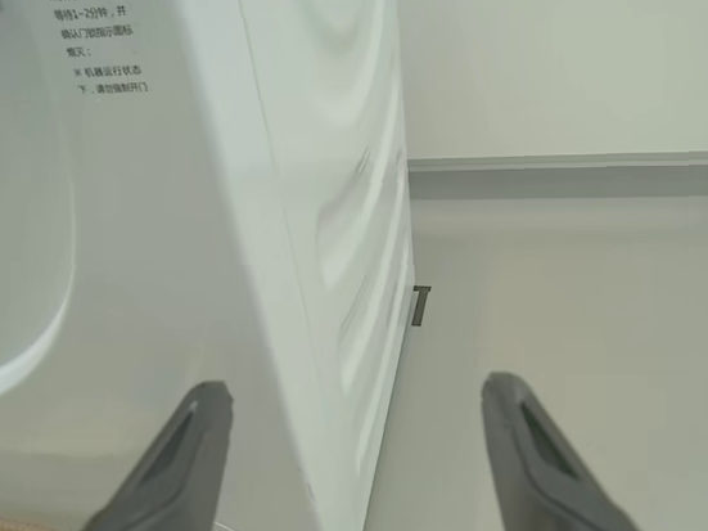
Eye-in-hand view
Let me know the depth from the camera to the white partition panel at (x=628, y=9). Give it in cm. 75.4 cm
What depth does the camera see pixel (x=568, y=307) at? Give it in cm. 74.6 cm
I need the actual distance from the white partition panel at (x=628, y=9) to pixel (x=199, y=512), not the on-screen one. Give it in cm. 82.3 cm
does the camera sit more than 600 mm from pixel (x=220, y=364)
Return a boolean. false
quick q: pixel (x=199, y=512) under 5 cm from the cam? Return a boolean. false
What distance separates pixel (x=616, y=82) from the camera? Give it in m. 0.806 m
